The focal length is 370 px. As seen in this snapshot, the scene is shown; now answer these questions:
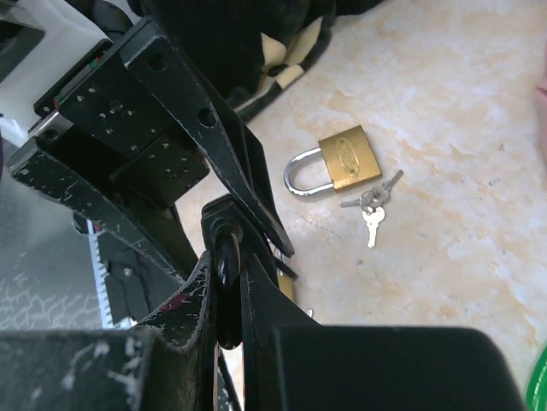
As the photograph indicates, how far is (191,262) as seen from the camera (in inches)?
8.11

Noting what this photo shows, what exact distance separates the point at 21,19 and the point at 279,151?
344 mm

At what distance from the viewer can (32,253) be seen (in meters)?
0.52

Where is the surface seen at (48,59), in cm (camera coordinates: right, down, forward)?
(-9.5, -6.2, 14.8)

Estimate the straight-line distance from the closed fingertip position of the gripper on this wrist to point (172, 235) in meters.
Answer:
0.07

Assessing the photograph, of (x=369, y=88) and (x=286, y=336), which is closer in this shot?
(x=286, y=336)

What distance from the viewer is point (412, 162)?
395mm

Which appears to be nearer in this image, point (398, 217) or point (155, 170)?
point (155, 170)

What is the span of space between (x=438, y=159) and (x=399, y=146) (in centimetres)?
4.1

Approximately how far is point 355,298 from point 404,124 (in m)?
0.20

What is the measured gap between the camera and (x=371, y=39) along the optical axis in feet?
1.57

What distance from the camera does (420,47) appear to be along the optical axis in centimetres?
44.9

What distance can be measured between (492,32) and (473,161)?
16.4cm

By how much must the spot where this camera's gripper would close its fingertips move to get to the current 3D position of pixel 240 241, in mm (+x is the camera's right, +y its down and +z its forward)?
(1, -7, 8)

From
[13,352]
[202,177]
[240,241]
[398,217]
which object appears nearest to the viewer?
[13,352]

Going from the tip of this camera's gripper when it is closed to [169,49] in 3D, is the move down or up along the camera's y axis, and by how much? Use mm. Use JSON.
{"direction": "up", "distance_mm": 86}

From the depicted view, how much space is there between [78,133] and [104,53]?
4.2 centimetres

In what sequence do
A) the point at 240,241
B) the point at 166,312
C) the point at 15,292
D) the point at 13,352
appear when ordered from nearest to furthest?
the point at 13,352, the point at 166,312, the point at 240,241, the point at 15,292

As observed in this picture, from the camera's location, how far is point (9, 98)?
5.92 inches

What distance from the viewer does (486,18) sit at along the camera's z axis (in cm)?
43.6

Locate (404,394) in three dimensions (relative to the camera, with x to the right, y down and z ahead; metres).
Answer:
(0.011, 0.016, 0.032)

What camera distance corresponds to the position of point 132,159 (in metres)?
0.19

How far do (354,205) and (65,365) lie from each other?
37.8cm

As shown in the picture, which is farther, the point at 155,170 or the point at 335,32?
the point at 335,32

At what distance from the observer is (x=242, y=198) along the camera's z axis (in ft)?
0.58

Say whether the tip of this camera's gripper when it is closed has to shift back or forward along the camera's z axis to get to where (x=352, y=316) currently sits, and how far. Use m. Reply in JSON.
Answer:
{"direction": "forward", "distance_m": 0.204}

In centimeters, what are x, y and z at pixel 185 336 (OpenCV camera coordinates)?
(-1.7, 2.5, 6.9)
